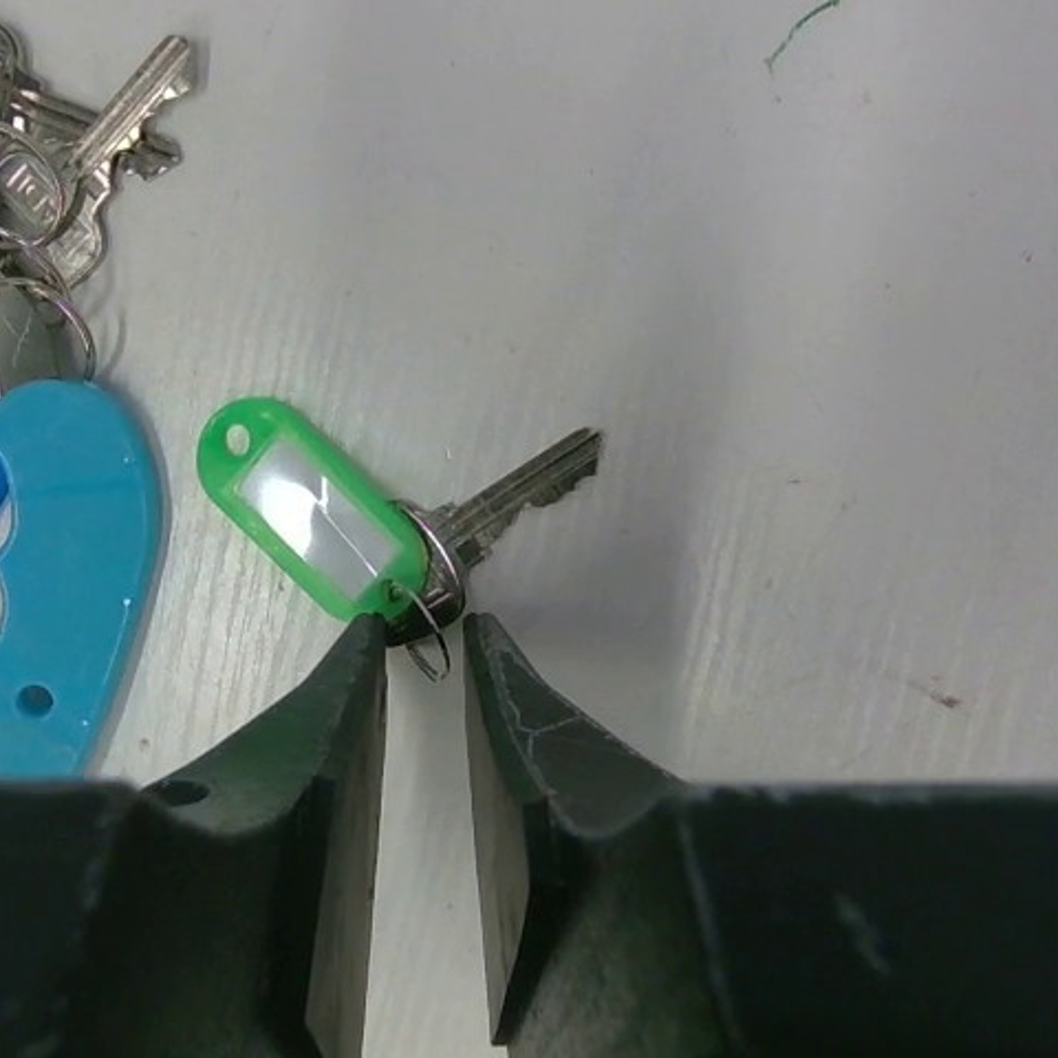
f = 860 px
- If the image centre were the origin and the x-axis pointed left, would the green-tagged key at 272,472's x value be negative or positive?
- positive
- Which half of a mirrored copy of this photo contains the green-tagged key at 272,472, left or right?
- right
